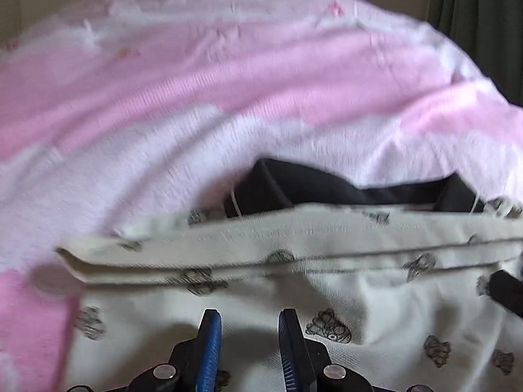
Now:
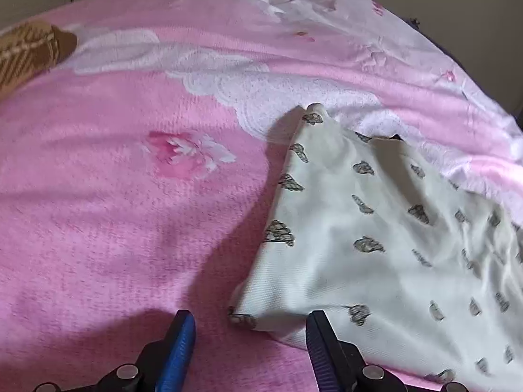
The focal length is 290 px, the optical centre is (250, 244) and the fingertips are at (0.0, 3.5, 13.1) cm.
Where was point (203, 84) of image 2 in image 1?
out of view
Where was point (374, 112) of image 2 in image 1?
[211, 136]
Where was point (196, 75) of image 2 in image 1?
out of view
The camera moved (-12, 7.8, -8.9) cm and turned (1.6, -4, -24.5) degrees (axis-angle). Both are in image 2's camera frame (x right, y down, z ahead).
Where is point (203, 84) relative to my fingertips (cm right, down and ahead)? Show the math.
Same point in image 1: out of view, so can't triangulate
Depth ≈ 23.6 cm
Right of the camera ≈ -4.4 cm
Down from the camera ≈ -14.8 cm
Offset = (right, down, depth) - fingertips = (-4.4, -14.8, 23.6) - (0.0, 3.5, 13.1) = (-4.4, -18.3, 10.5) cm
Is that point where the fingertips would close? no
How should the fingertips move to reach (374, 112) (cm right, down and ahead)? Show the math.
Same point in image 1: (211, 136)
Lens distortion: too large to triangulate
Depth ≈ 27.6 cm
Right of the camera ≈ 13.7 cm
Down from the camera ≈ -14.6 cm
Offset = (right, down, depth) - fingertips = (13.7, -14.6, 27.6) - (0.0, 3.5, 13.1) = (13.7, -18.1, 14.5) cm
Is that point where the fingertips would close? no
